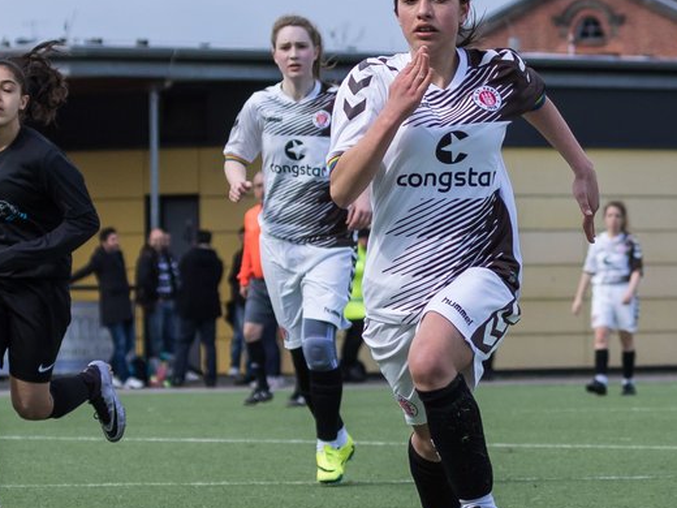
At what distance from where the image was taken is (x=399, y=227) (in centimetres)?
665

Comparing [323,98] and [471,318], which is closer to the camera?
[471,318]

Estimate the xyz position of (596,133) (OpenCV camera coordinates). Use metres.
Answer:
(3.58, -1.67, 32.45)

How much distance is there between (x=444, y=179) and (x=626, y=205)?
26.3 meters

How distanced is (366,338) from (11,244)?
2951mm

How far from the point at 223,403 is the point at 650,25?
5073cm

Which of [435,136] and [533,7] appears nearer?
[435,136]

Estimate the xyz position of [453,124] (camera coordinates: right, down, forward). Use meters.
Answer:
(0.32, -0.36, 6.58)

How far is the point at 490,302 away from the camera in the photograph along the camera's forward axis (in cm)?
651

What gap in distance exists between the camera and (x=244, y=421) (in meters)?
17.7

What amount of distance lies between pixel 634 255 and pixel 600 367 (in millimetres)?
1185

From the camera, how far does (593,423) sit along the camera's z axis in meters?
16.8

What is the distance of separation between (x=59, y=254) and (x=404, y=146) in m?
3.16

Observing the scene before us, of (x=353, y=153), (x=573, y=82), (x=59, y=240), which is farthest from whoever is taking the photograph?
(x=573, y=82)

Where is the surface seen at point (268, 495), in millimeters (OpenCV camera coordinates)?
(-313, 1086, 10578)

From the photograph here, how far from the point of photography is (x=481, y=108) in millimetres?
6608

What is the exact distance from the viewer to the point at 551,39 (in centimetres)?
7255

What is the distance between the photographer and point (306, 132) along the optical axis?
38.8 ft

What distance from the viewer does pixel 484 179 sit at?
6.65m

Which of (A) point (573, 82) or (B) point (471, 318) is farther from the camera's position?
(A) point (573, 82)

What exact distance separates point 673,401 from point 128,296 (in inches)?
339

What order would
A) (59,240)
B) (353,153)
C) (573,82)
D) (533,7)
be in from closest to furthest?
(353,153)
(59,240)
(573,82)
(533,7)

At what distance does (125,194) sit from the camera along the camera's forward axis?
32.7 meters
